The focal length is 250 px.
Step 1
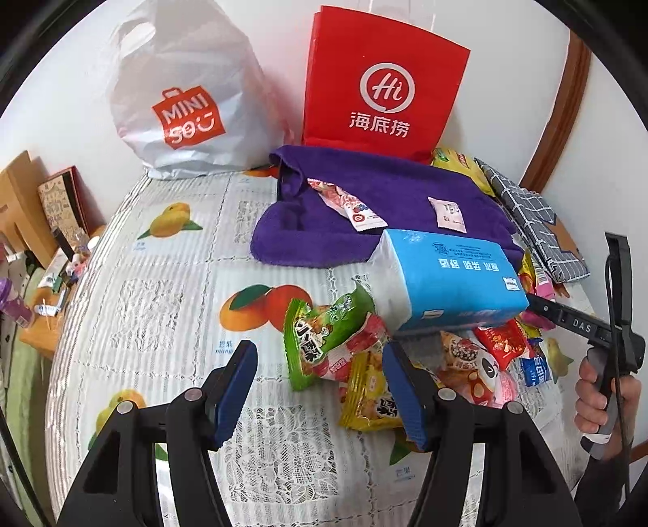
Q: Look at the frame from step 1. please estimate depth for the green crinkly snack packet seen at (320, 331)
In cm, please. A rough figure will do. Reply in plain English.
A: I'd say 17 cm.
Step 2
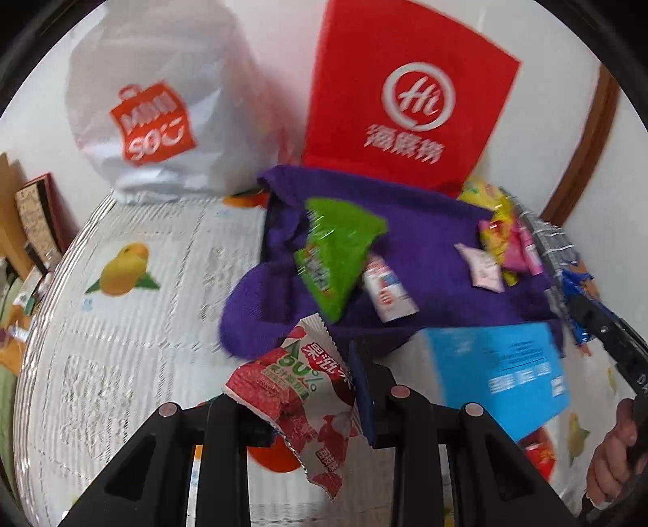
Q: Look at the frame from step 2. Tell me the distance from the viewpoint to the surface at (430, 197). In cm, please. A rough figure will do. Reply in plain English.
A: About 29 cm.
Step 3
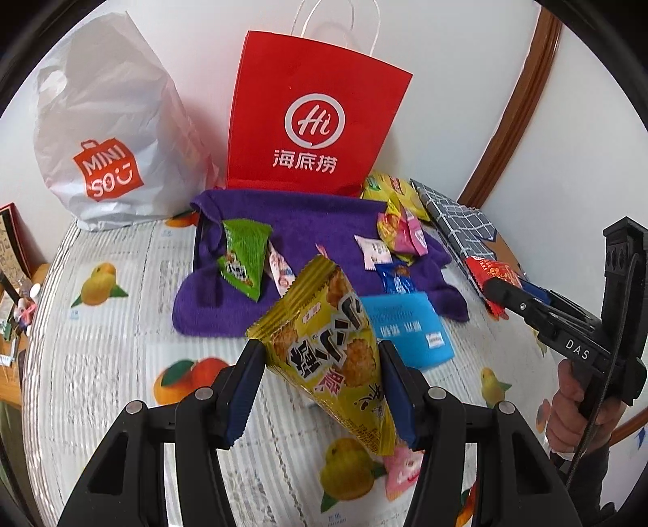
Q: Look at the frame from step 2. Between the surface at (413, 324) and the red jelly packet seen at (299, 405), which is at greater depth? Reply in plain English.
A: The more distant is the surface at (413, 324).
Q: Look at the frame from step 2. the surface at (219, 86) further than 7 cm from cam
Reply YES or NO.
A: YES
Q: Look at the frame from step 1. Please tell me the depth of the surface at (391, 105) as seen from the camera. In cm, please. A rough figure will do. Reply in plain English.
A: 29 cm or so.
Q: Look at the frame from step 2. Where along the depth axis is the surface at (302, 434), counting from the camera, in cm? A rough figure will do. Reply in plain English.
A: About 8 cm from the camera.
